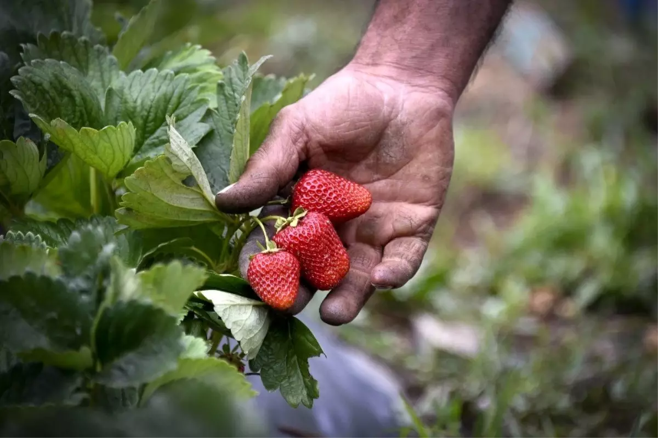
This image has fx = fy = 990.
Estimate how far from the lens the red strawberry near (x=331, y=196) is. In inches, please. Around 18.7 inches.
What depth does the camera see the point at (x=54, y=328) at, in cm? I'd say 36.2 centimeters.
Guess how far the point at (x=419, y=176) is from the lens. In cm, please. About 54.3 centimeters.
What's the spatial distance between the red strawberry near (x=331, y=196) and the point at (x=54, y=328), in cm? About 16.0 centimeters.
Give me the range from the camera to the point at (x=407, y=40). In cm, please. 58.8 centimeters from the camera.
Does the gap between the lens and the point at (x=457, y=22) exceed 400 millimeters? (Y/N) Y.
